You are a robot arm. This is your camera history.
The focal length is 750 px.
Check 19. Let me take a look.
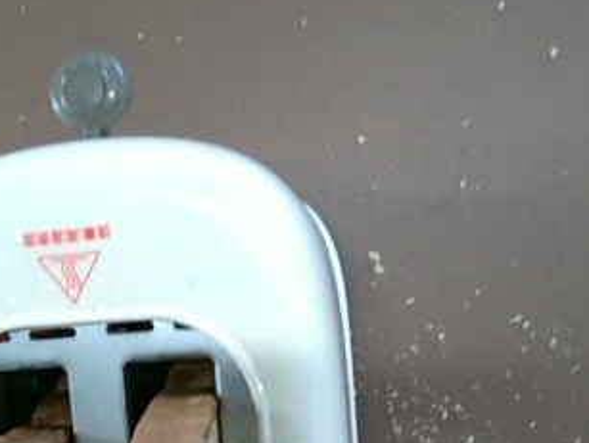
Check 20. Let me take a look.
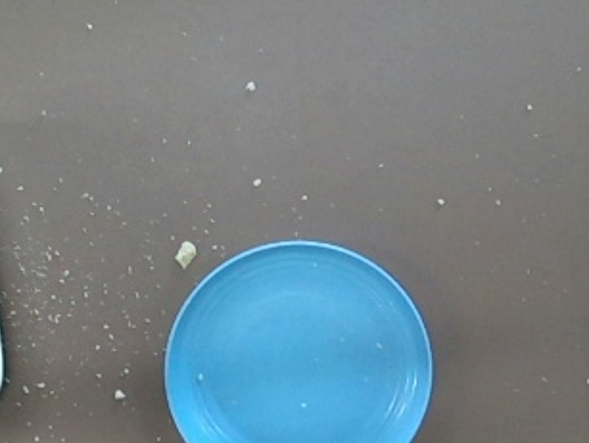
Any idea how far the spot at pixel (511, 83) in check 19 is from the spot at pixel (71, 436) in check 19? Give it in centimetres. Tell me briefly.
Roughly 25.3 cm in a straight line.

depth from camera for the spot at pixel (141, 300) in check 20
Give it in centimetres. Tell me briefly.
Maybe 55.9 cm.

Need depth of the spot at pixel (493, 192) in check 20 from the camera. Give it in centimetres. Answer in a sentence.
It's 56.6 cm away.

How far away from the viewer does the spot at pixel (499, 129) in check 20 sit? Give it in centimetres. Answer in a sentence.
Its depth is about 56.5 cm.

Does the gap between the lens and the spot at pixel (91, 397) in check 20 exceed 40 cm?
Yes

